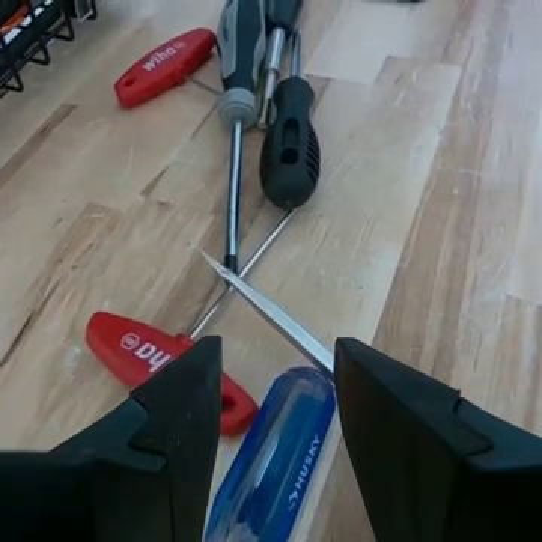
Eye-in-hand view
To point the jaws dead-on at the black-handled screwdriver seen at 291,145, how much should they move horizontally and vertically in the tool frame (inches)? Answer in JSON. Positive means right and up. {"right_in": 0.6, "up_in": 1.4}
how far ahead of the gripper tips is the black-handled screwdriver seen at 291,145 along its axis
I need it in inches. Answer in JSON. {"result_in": 5.5}
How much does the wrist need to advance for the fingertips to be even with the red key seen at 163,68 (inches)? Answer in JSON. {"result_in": 8.6}
